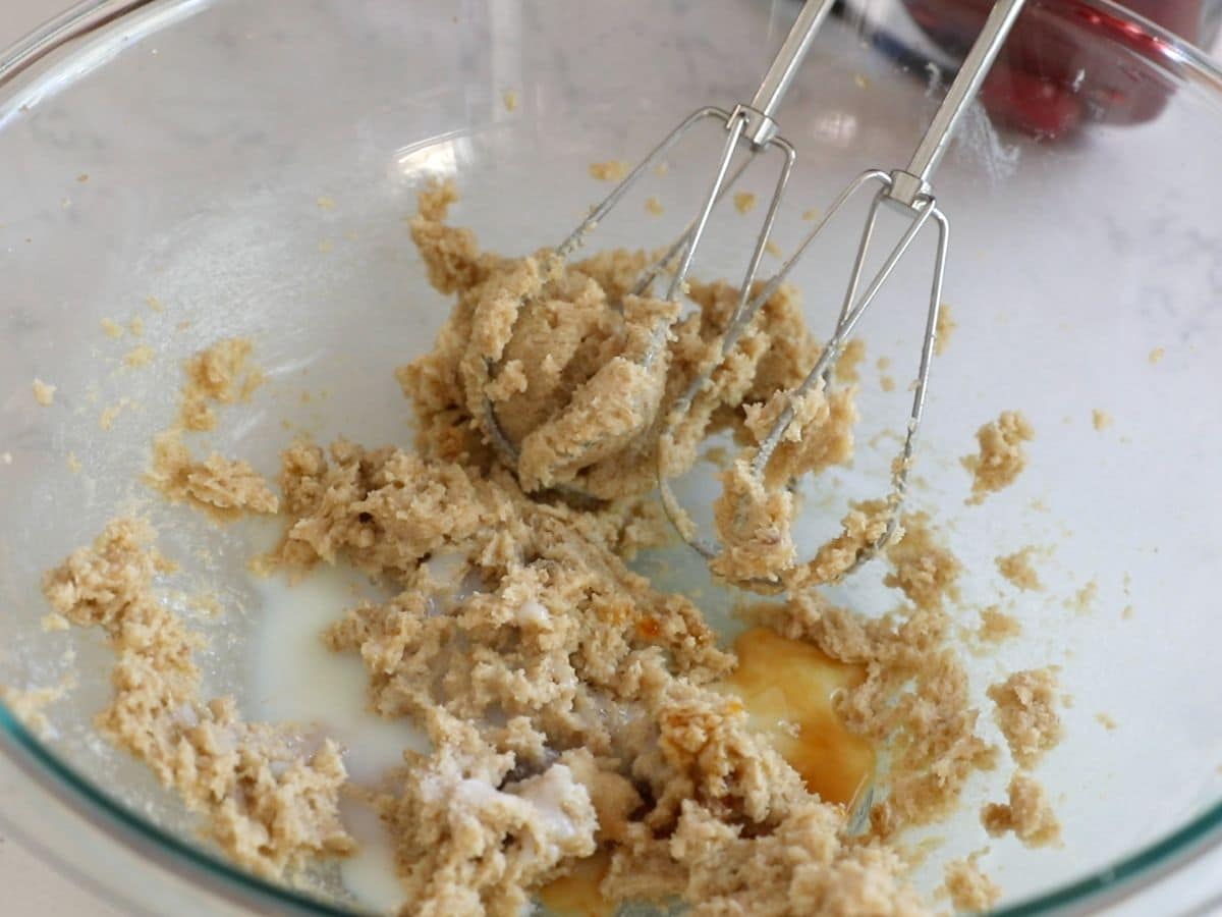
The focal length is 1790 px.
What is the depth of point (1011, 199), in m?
0.403
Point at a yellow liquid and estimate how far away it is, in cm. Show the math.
Position in the image: (801, 710)
Opposite edges: (750, 630), (855, 796)
Size in pixels = √((855 - 750)² + (796 - 630)²) = 196 px
Physical size ≈ 4.0 cm
Depth = focal length · physical size / size in pixels = 1790 · 4.0 / 196 = 36.5 cm
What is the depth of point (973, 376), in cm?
40.3
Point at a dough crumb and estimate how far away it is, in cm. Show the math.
Position in the image: (195, 729)
Opposite edges: (72, 552), (310, 861)
Size in pixels = √((310 - 72)² + (861 - 552)²) = 390 px
Physical size ≈ 7.0 cm
Depth = focal length · physical size / size in pixels = 1790 · 7.0 / 390 = 32.1 cm
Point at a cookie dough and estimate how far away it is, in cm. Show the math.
Position in the image: (998, 453)
Opposite edges: (973, 502), (1020, 414)
Size in pixels = √((1020 - 973)² + (502 - 414)²) = 100 px
Physical size ≈ 2.1 cm
Depth = focal length · physical size / size in pixels = 1790 · 2.1 / 100 = 37.6 cm
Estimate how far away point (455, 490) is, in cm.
36.7
